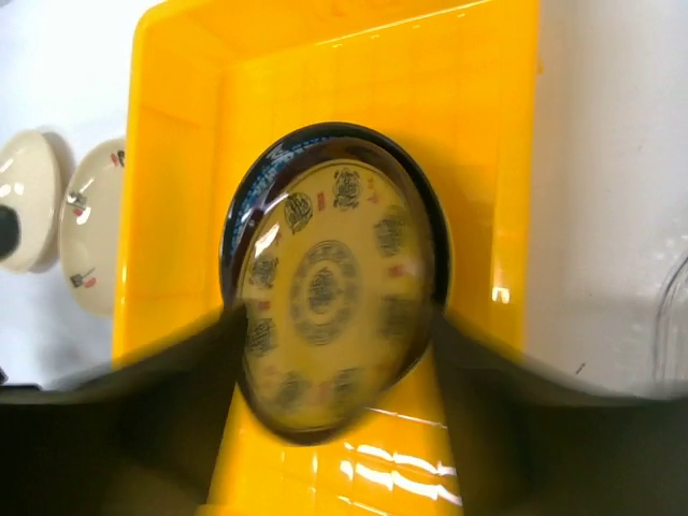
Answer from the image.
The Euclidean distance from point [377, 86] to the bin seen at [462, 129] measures sixty-one millimetres.
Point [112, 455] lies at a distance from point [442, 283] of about one hundred forty-two millimetres.
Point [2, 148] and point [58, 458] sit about six hundred one millimetres from each other.
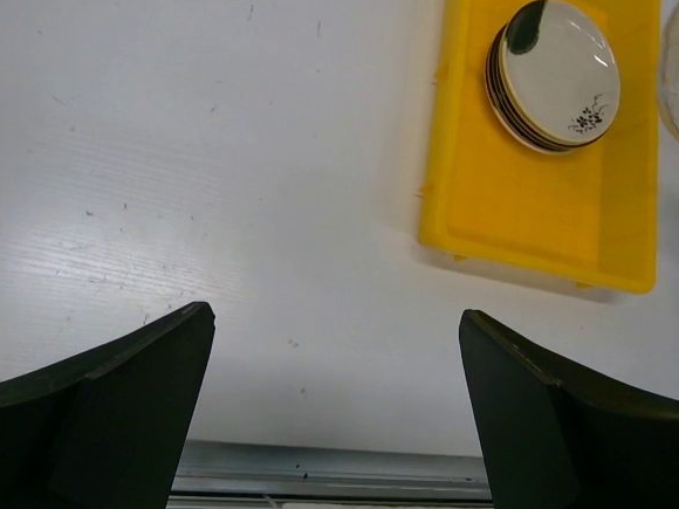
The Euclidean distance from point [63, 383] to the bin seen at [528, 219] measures four hundred sixty-nine millimetres.
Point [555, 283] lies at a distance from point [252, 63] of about three hundred seventy millimetres.
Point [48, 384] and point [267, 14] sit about four hundred twenty-two millimetres from each other.
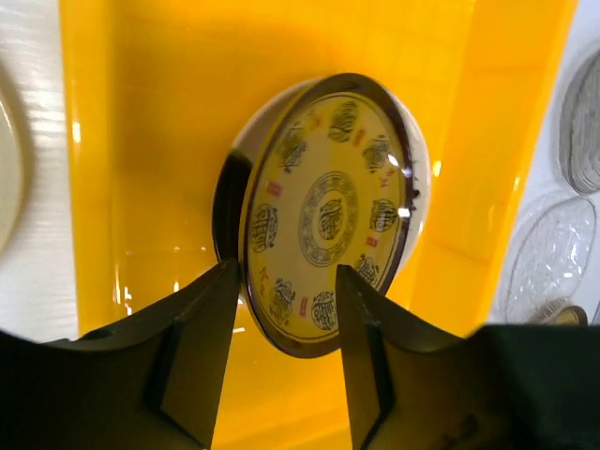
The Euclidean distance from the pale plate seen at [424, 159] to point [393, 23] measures eighty-three millimetres.
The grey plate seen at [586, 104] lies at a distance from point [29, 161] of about four hundred thirty-seven millimetres.
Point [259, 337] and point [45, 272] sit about one hundred twenty-eight millimetres from each other.
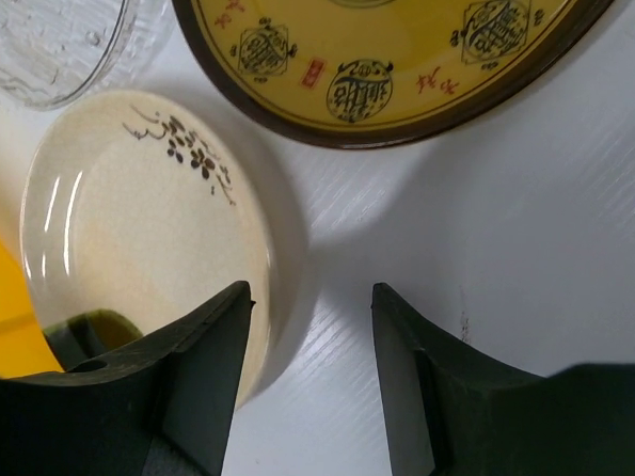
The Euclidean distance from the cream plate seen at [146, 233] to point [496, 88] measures one hundred fifty-nine millimetres.
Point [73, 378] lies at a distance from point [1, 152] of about two hundred thirty-five millimetres.
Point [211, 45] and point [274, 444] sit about one hundred sixty-three millimetres from each other.
